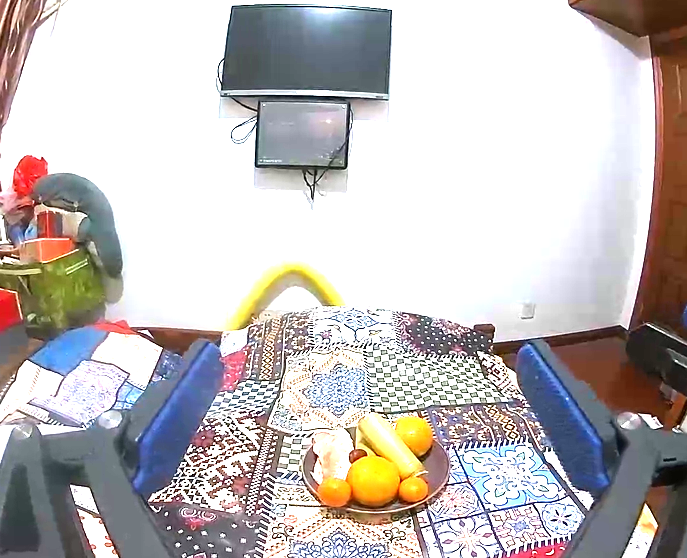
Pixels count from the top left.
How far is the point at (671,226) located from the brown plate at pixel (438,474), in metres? 2.12m.
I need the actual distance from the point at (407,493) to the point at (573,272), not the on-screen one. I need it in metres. 1.92m.
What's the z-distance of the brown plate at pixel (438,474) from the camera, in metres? 0.41m.
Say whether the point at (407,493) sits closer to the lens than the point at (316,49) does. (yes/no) Yes.
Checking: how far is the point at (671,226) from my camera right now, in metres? 1.45m.
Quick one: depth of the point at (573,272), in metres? 1.79m.
